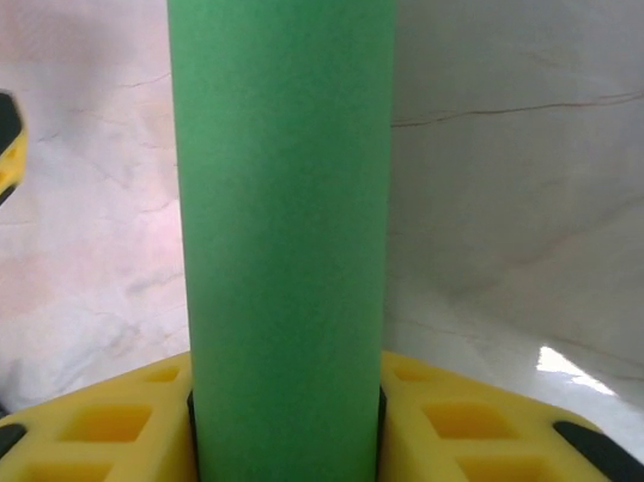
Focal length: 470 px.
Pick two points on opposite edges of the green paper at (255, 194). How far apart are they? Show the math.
Physical span ≈ 2.8 cm
Opposite edges: (181, 194), (387, 194)
Span in pixels = 387 − 181 = 206 px
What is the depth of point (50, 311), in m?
0.28
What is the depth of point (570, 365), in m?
0.10
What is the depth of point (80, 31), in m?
0.20
